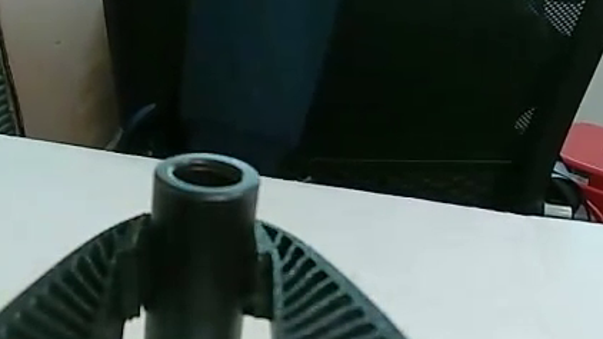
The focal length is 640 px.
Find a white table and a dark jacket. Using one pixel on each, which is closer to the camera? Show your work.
White table: at (557, 316), depth ≈ 33.4 cm
Dark jacket: at (257, 16), depth ≈ 66.3 cm
Depths: 33.4 < 66.3
Closer: white table
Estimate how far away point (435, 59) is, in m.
0.717
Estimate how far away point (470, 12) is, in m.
0.679
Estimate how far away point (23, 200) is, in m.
0.421
